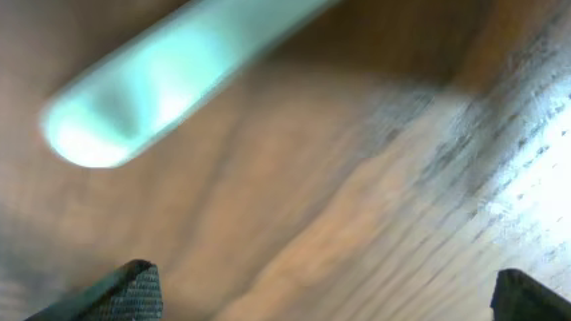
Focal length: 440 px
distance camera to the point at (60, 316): 0.07 m
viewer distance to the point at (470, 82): 0.09 m
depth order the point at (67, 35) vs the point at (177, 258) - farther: The point at (177, 258)
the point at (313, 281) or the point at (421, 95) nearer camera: The point at (421, 95)
